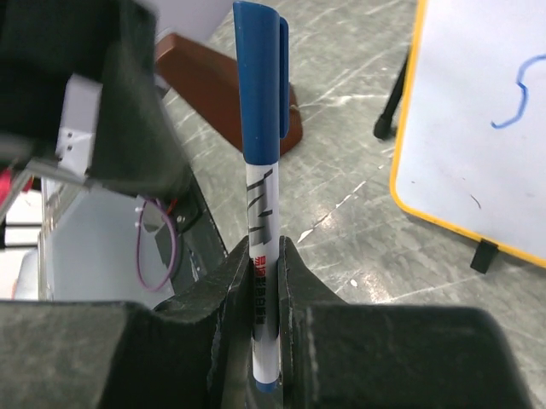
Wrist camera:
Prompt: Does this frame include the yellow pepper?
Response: No.

Prompt: Distance from camera: which is greater, the spot at pixel (x=516, y=151) or the brown block located at (x=213, y=85)?
Response: The brown block located at (x=213, y=85), it's more distant.

Prompt: Nearer to camera: the marker located at (x=263, y=213), or the spot at pixel (x=512, y=276)?
Response: That's the marker located at (x=263, y=213).

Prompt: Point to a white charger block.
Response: I can't tell, because I don't see any white charger block.

Prompt: What depth would a depth sensor at the camera report for the spot at pixel (x=171, y=56) in inches? Round it.
Response: Roughly 13 inches from the viewpoint.

Prompt: Tell me the distance from the camera to the spot at pixel (x=434, y=50). Use inches. Round it.
Response: It's about 10 inches away.

